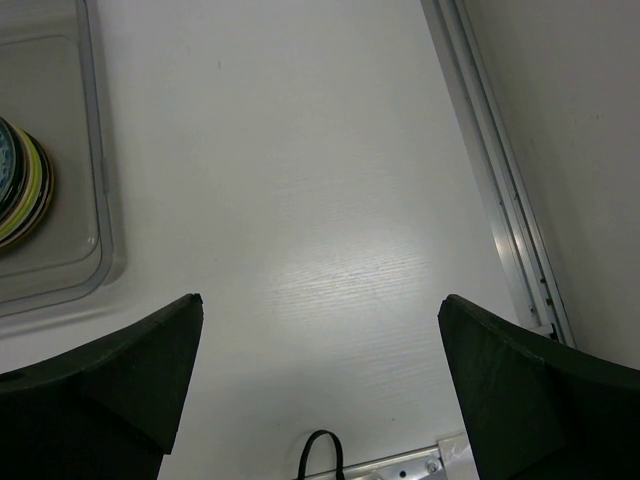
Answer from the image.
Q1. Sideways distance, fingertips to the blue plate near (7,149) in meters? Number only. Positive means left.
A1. 0.313

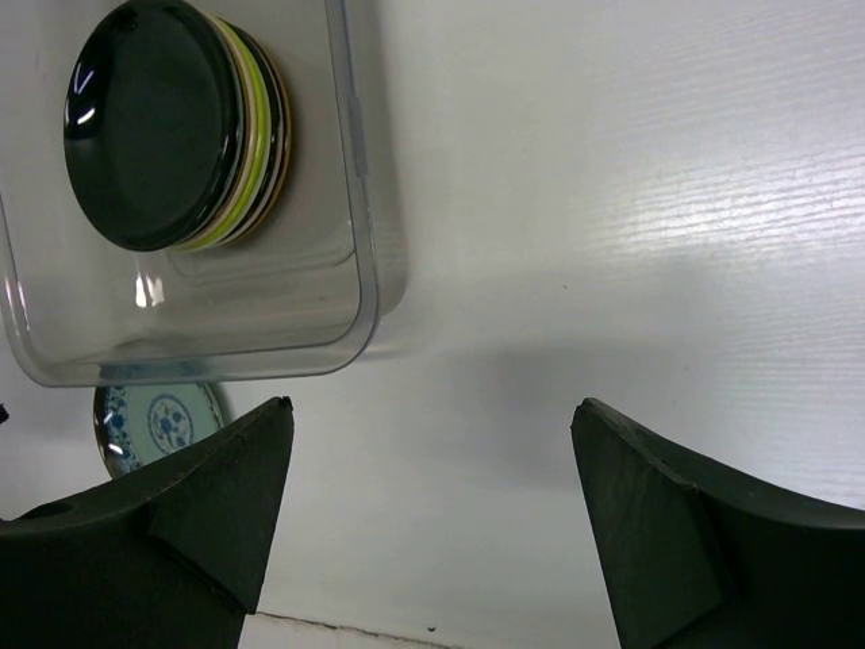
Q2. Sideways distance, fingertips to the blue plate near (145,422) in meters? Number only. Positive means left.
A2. 0.251

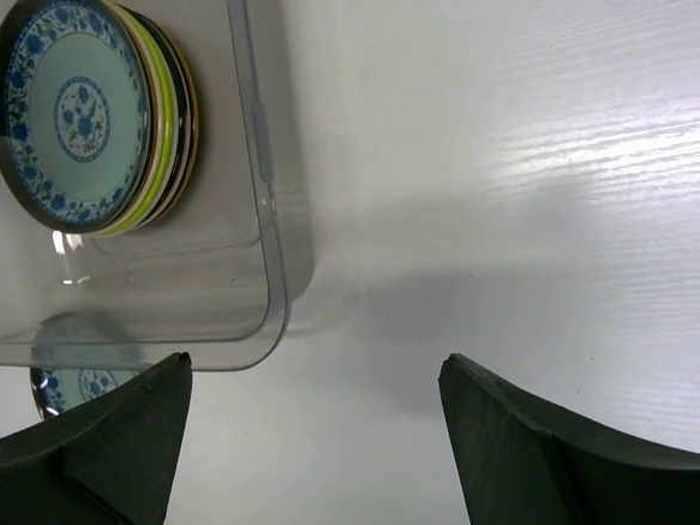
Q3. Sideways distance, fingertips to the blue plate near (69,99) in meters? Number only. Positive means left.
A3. 0.162

